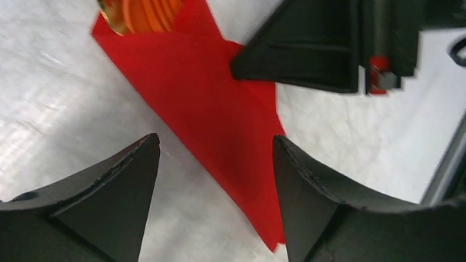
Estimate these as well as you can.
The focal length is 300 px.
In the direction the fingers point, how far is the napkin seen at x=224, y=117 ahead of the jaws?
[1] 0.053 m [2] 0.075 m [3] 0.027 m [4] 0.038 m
[4]
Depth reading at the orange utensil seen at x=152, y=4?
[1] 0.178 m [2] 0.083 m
[1]
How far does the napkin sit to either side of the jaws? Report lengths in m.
right by 0.003 m
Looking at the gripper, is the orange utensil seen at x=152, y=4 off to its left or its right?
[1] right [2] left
[2]
